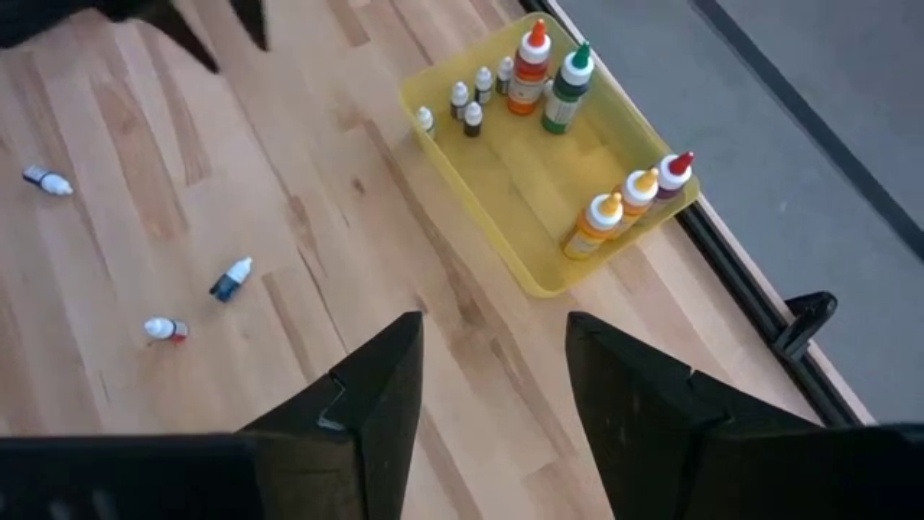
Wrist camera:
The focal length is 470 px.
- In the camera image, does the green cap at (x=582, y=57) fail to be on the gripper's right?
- No
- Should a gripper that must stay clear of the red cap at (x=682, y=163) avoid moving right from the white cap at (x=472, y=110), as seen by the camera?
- Yes
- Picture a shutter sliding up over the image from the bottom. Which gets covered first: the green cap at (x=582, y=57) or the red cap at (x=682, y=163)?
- The red cap
